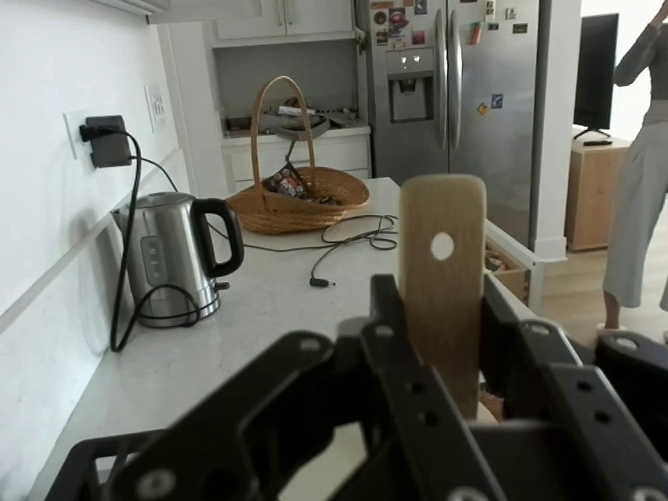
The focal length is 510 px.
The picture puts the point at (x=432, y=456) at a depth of 8 cm.
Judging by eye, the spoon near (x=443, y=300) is 14 cm from the camera.
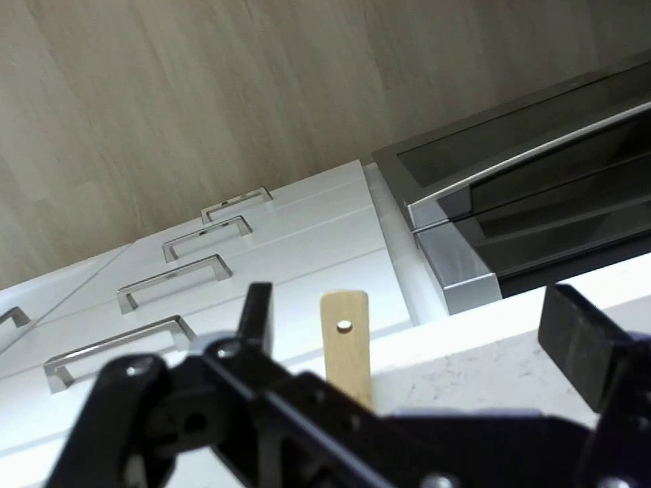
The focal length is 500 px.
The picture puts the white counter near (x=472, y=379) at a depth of 28 cm.
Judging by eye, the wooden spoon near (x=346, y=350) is 26 cm from the camera.
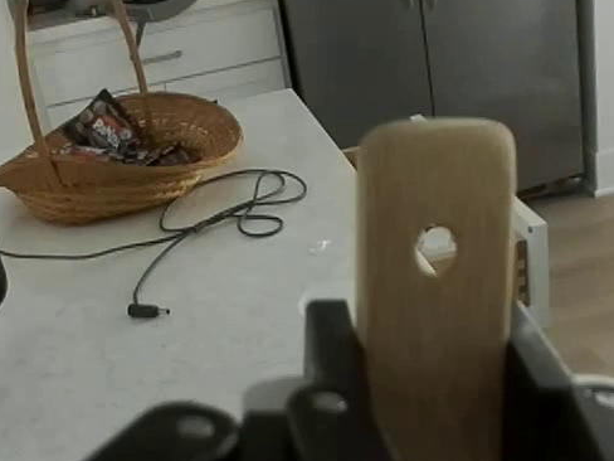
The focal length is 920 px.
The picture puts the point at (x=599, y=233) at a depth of 295 cm.
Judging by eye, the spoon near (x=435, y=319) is 15 cm from the camera.
